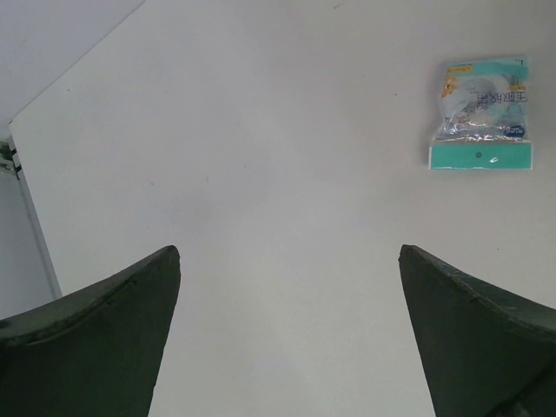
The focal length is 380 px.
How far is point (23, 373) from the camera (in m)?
0.063
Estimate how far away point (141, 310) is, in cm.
11.1
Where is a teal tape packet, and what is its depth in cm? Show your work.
Location: (482, 136)
Opposite edges: (480, 61), (480, 168)
Size in the image = 168 - 61 = 107 px
Physical size: about 8.8 cm
Distance from the camera = focal length * physical size / size in the image = 380 * 8.8 / 107 = 31.3 cm
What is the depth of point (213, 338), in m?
0.376
